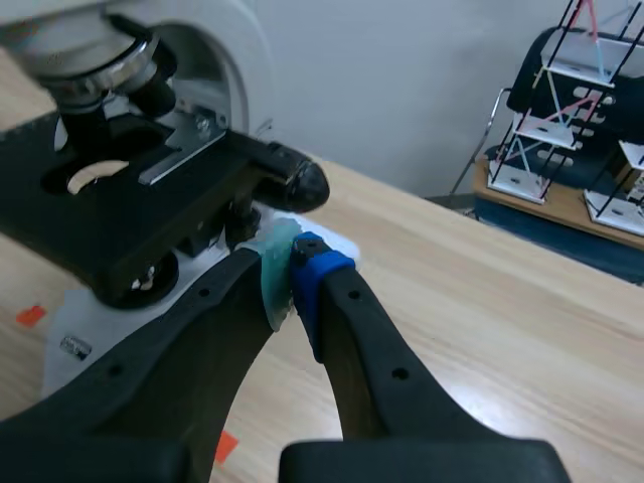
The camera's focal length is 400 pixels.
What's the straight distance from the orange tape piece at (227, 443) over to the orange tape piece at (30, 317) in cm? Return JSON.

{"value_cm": 21.8}

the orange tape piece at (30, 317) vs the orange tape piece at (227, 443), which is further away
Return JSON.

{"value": "orange tape piece at (30, 317)"}

